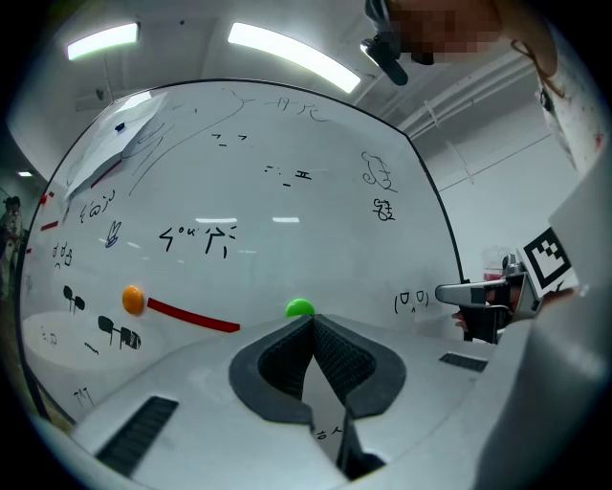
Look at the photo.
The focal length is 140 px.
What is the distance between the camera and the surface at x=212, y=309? In camera coordinates, the surface at x=212, y=309 has a depth of 4.7 in.
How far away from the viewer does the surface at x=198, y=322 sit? In camera coordinates, the surface at x=198, y=322 has a depth of 4.4 in.
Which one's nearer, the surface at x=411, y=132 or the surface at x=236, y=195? Checking the surface at x=411, y=132 against the surface at x=236, y=195, the one with less depth is the surface at x=236, y=195.
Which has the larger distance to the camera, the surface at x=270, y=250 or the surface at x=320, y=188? Comparing the surface at x=270, y=250 with the surface at x=320, y=188, the object at greater depth is the surface at x=320, y=188.
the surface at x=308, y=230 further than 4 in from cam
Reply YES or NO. YES
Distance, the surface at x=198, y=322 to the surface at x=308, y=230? The surface at x=198, y=322 and the surface at x=308, y=230 are 6.2 in apart.
